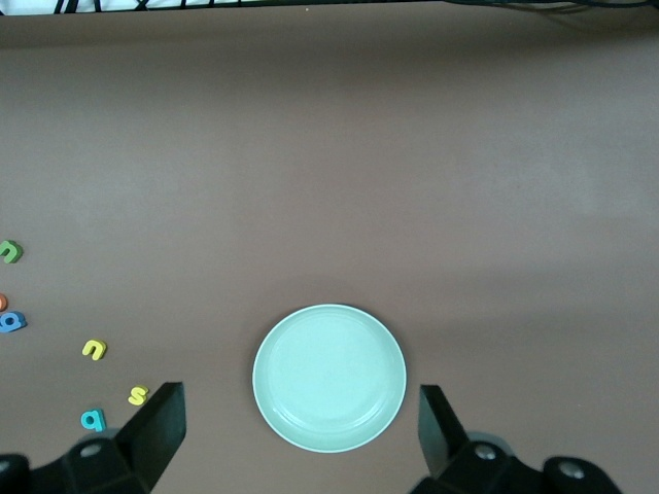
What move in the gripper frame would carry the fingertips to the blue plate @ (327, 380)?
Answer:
right 0.9cm, down 16.0cm, forward 35.6cm
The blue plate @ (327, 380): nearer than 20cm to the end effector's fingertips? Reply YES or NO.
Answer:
NO
